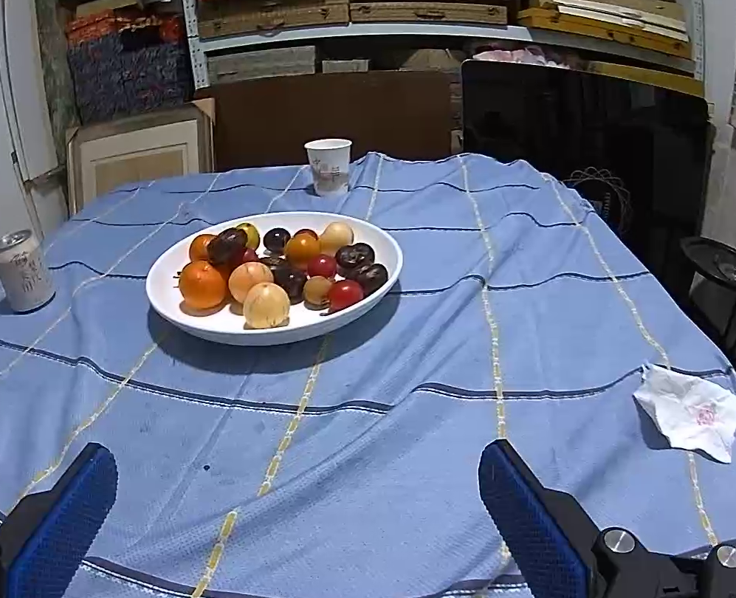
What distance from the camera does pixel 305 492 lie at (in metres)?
0.250

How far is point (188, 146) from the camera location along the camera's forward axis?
1.454 meters

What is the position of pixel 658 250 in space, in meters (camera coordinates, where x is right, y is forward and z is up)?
(1.126, 1.487, 0.194)

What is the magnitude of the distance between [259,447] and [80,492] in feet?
0.711

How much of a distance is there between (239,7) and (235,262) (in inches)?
52.41

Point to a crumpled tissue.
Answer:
[689, 416]

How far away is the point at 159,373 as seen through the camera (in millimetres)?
349

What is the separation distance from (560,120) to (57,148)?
1.885 metres

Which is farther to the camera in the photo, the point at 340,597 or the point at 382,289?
the point at 382,289

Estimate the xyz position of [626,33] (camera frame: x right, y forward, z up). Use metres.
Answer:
(0.936, 1.196, 0.914)

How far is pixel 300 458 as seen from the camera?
27.6 cm

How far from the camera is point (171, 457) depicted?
0.273 meters

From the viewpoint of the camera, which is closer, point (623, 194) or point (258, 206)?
point (258, 206)

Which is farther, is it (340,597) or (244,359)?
(244,359)

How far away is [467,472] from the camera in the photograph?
0.872 feet

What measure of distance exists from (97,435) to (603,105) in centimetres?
161.4

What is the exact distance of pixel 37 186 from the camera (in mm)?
1382

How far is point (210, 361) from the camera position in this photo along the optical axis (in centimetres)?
36.4

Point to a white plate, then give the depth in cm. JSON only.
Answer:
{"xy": [275, 337], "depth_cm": 34.7}
